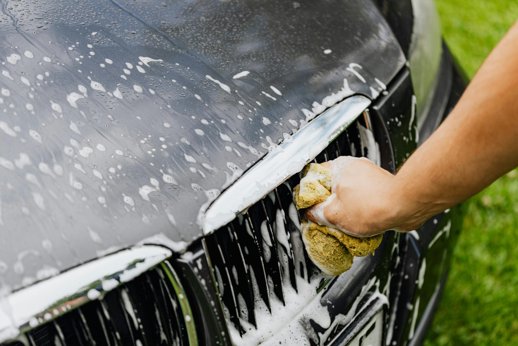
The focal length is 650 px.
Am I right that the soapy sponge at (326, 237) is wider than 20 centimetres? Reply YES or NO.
NO.
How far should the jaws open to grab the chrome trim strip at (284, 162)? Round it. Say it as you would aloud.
Four centimetres.
